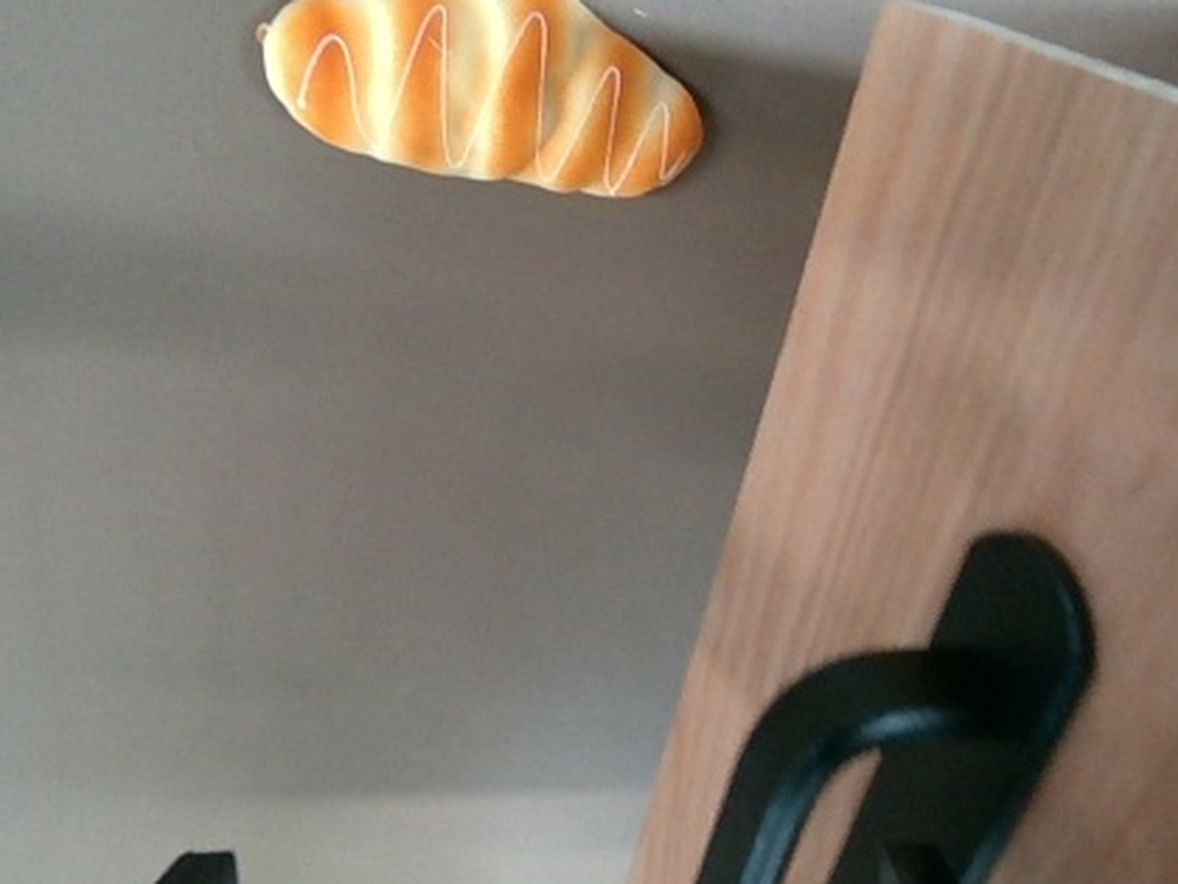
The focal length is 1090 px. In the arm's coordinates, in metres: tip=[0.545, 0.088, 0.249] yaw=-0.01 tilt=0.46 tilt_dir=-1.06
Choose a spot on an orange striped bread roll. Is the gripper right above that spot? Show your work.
Orange striped bread roll: pixel (483, 77)
Spot straight below the gripper: (418, 243)
Offset right in the image ≈ 0.022 m
Offset up in the image ≈ 0.061 m
Image right, in the arm's axes = (cos(yaw), sin(yaw)) = (cos(-0.01), sin(-0.01)) = (1.000, -0.010)
Image up, in the arm's axes = (-sin(yaw), cos(yaw)) = (0.010, 1.000)
Move = offset right · image right + offset up · image up = 0.022 · (1.000, -0.010) + 0.061 · (0.010, 1.000) = (0.023, 0.061) m
New position = tip + move = (0.545, 0.088) + (0.023, 0.061) = (0.568, 0.149) m
Distance to move = √(0.023² + 0.061²) = 0.065 m
Lined up (within 0.02 m)? 0.065 ≥ 0.02, so no
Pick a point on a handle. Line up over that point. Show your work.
Handle: pixel (778, 767)
Spot straight below the gripper: (418, 243)
Offset right in the image ≈ 0.030 m
Offset up in the image ≈ 0.016 m (measured in the arm's xy plane; from this camera angle, the point appears below the landing spot)
Image right, in the arm's axes = (cos(yaw), sin(yaw)) = (cos(-0.01), sin(-0.01)) = (1.000, -0.010)
Image up, in the arm's axes = (-sin(yaw), cos(yaw)) = (0.010, 1.000)
Move = offset right · image right + offset up · image up = 0.030 · (1.000, -0.010) + 0.016 · (0.010, 1.000) = (0.030, 0.016) m
New position = tip + move = (0.545, 0.088) + (0.030, 0.016) = (0.575, 0.104) m
Distance to move = √(0.030² + 0.016²) = 0.034 m
Already lined up (within 0.02 m)? 0.034 ≥ 0.02, so no
